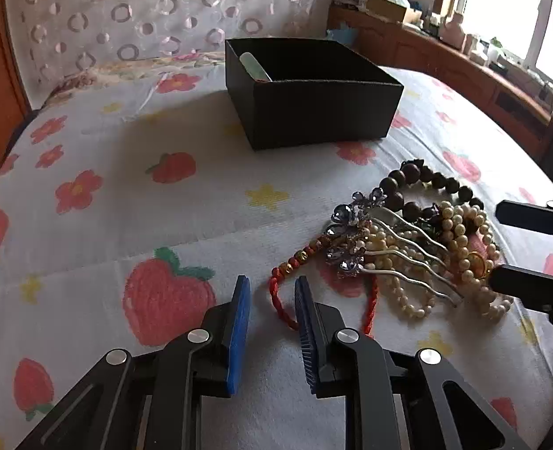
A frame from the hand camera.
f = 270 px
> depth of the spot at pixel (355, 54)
22.7 centimetres
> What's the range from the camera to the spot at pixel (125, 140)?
20.0 centimetres
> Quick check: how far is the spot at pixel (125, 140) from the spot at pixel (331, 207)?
17.9 centimetres
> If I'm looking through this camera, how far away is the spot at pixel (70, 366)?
9.1 centimetres
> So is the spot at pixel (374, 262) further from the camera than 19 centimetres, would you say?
No
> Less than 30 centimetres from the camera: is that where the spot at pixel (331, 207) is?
Yes
